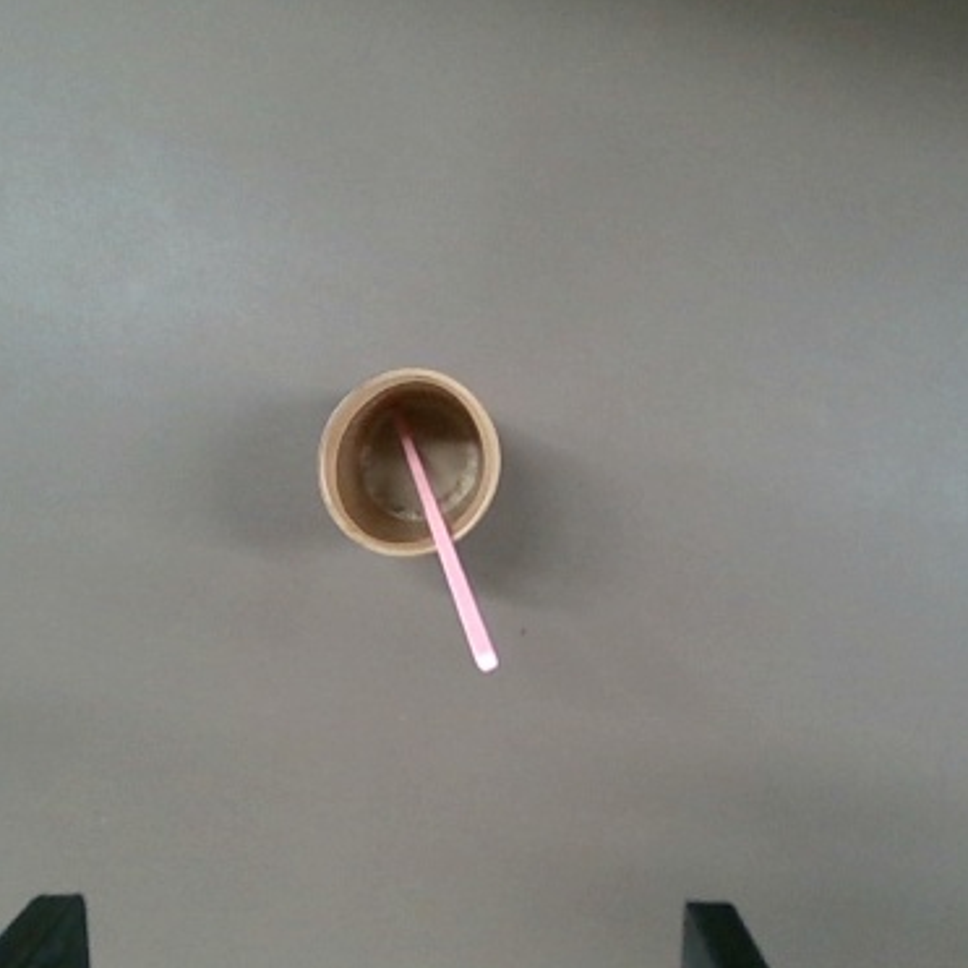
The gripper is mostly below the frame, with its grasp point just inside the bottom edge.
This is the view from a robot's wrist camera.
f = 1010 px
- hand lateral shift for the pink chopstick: Right: 21 millimeters.
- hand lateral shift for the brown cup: Right: 9 millimeters.
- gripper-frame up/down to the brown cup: Up: 65 millimeters.
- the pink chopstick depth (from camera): 378 millimeters.
